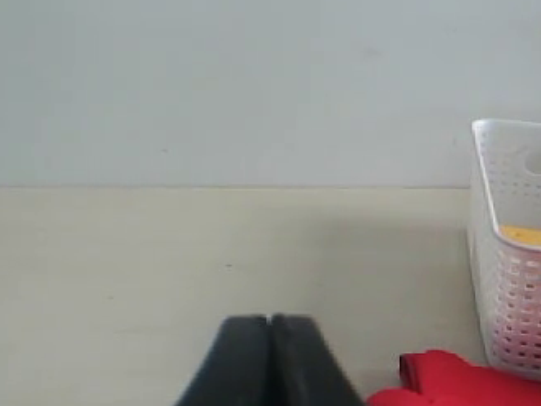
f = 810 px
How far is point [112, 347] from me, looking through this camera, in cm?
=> roughly 52.7 cm
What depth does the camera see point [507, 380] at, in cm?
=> roughly 47.9 cm
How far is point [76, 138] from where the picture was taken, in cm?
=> roughly 71.6 cm
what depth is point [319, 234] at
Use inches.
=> roughly 26.2 in
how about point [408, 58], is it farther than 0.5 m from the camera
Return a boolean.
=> true
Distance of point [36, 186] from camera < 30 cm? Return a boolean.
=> false
